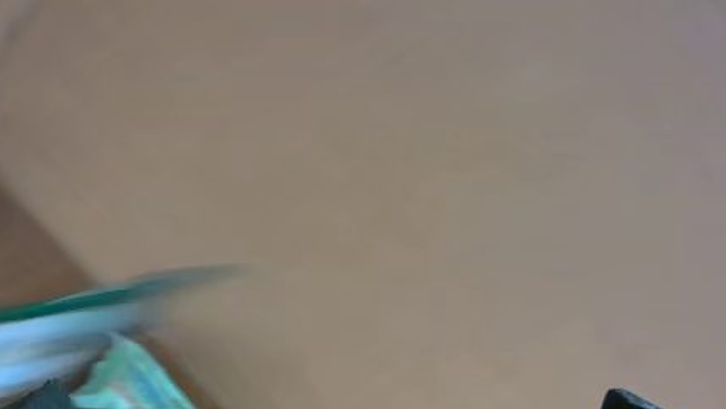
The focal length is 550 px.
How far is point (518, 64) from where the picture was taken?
0.383 m

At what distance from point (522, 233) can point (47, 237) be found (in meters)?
0.427

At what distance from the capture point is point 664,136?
37.7 cm

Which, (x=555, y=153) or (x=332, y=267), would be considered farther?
(x=332, y=267)

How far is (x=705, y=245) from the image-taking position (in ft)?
1.285

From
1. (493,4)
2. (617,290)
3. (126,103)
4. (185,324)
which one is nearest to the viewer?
(493,4)

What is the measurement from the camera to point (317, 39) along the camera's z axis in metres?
0.402

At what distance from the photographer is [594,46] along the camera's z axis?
37.1cm

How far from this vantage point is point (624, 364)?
0.426 m

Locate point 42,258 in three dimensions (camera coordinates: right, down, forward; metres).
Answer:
(-0.293, 0.050, 0.478)

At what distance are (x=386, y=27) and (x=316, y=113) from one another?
0.269ft

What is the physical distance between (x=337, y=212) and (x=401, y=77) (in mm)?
116

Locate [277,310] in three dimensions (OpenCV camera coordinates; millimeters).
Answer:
(-76, 94, 477)

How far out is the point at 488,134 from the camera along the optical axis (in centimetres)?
40.0

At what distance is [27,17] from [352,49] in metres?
0.280

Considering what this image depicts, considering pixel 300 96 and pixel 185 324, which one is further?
pixel 185 324

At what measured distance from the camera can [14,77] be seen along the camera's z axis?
0.462 m

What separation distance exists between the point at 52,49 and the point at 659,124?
47.4 centimetres

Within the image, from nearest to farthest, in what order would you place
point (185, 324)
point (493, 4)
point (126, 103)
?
1. point (493, 4)
2. point (126, 103)
3. point (185, 324)

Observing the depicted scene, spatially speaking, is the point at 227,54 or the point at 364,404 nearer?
the point at 227,54

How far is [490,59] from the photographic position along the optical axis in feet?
1.264

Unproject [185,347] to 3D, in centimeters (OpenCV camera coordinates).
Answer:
(-17.0, 13.7, 50.9)

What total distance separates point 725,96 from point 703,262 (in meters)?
0.116
